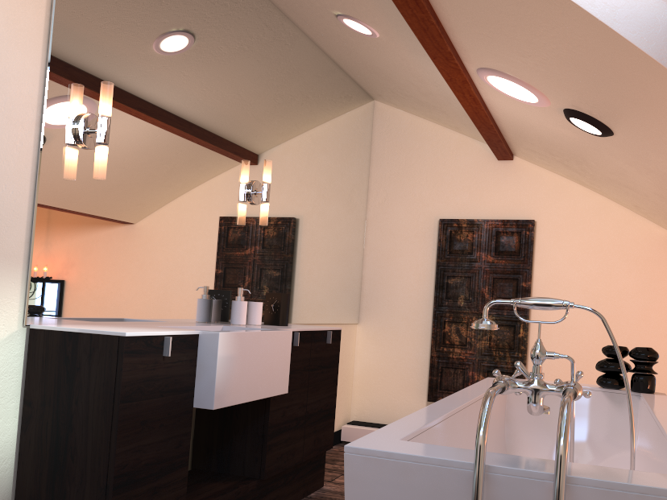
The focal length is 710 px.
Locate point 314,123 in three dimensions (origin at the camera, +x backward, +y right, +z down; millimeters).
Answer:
(-4324, -114, -757)

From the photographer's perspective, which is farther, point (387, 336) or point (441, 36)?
point (387, 336)

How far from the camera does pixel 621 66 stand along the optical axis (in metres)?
2.26

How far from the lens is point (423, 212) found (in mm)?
5137

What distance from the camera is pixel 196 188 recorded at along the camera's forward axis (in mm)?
3104

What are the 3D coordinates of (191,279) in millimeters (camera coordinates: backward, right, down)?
(-3082, -615, 129)

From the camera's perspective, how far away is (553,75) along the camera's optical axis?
2741 mm

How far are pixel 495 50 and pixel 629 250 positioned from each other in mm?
2348

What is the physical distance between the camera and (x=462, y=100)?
3.65 meters

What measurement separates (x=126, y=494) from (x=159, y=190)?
3.99 feet

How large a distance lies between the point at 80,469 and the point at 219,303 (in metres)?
1.29

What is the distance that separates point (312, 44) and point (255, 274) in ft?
4.94

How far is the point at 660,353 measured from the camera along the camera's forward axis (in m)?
4.49

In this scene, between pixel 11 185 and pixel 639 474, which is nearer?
pixel 639 474

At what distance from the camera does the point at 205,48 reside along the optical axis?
317 cm

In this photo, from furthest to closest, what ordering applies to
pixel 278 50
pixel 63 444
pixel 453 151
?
pixel 453 151
pixel 278 50
pixel 63 444

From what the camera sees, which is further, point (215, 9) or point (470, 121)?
point (470, 121)

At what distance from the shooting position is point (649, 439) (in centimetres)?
254

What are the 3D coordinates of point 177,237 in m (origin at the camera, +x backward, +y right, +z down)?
(-2.98, -0.65, -0.05)

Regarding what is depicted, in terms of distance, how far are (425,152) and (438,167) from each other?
0.50 feet

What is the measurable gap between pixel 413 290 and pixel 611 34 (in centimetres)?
317

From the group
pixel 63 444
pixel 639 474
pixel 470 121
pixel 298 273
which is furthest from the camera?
pixel 470 121

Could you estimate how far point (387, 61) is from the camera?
3953mm
